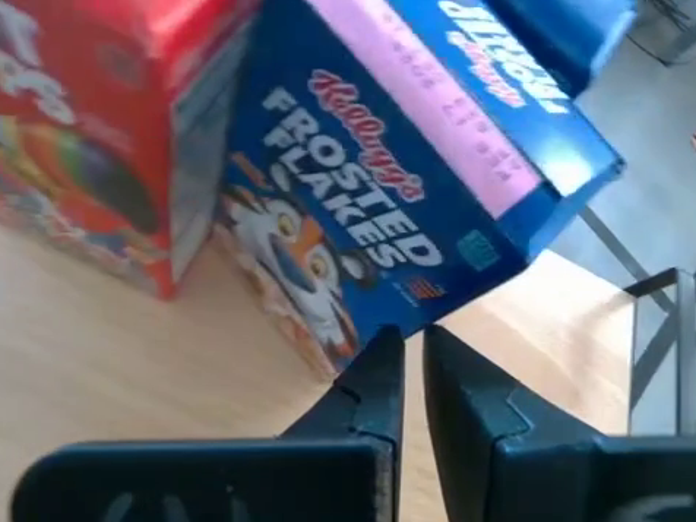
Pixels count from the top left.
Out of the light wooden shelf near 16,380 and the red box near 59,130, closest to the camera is the red box.
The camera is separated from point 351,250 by 11.0 centimetres.
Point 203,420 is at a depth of 16.0 centimetres.
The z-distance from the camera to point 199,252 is 17.7 centimetres.
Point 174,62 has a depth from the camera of 7.7 centimetres.
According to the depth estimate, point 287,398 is 17.1 centimetres from the camera.
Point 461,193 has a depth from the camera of 7.8 centimetres.
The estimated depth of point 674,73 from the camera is 236.0 centimetres.
